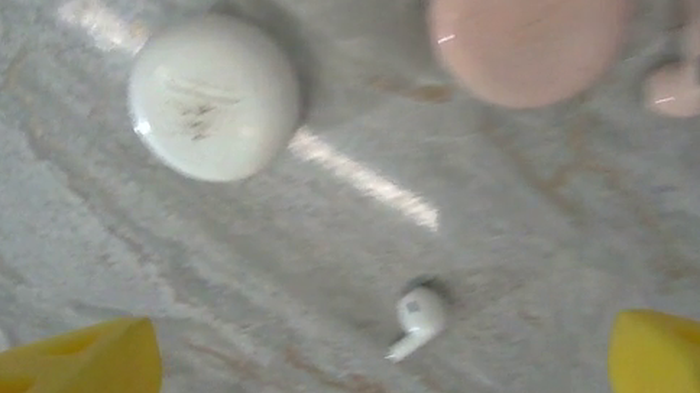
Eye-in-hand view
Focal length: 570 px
Tapping the white round charging case at (x=214, y=97) on its left edge sends it which way, away from the centre or toward the centre of the image?

Toward the centre.

Which way, right or left, should you tell someone standing in front of the camera and facing it to turn so the pink round charging case at (x=531, y=9) is straight ahead?

Left.

